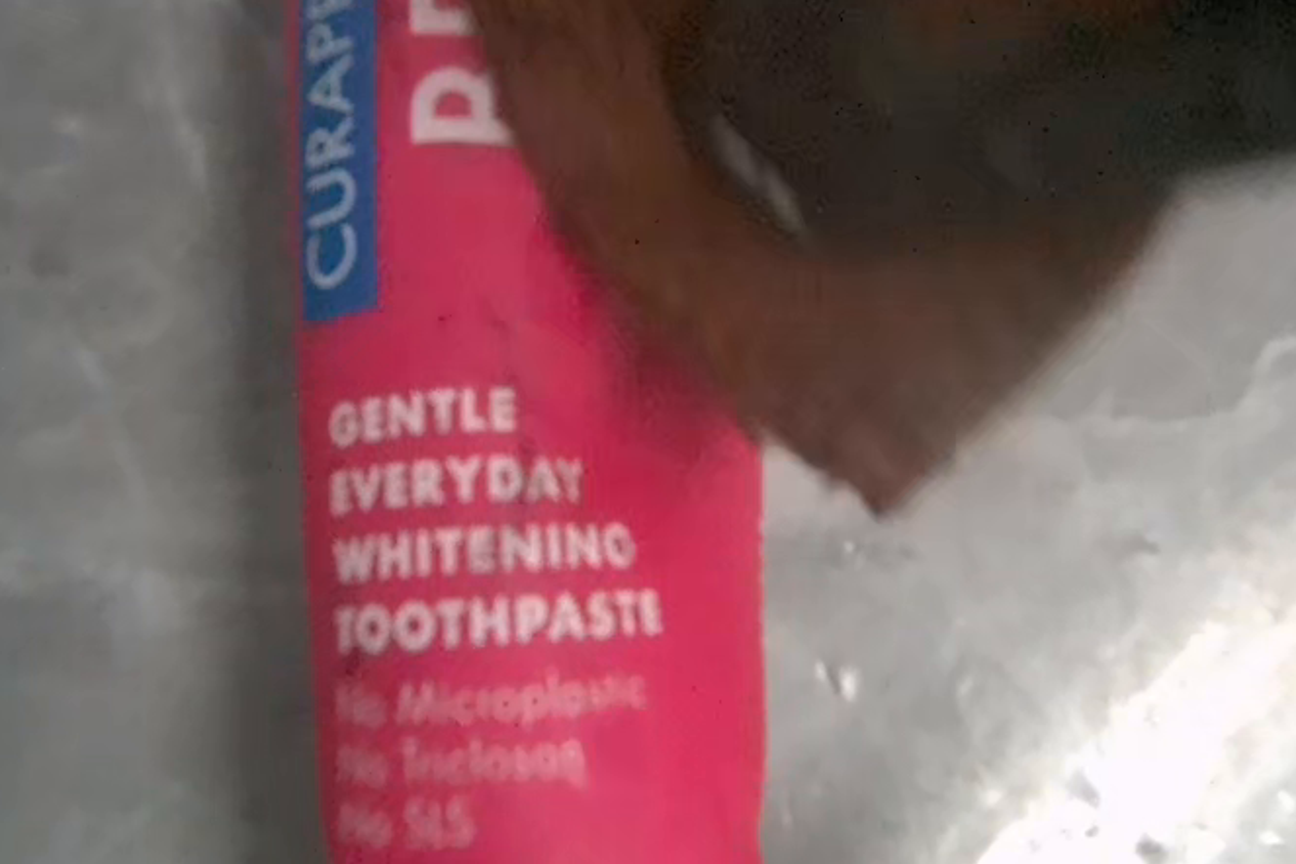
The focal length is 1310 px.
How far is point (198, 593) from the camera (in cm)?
10.3
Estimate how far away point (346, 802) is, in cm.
8.5
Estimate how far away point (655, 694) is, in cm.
8.4
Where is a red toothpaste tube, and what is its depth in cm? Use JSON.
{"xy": [532, 479], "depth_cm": 8.4}
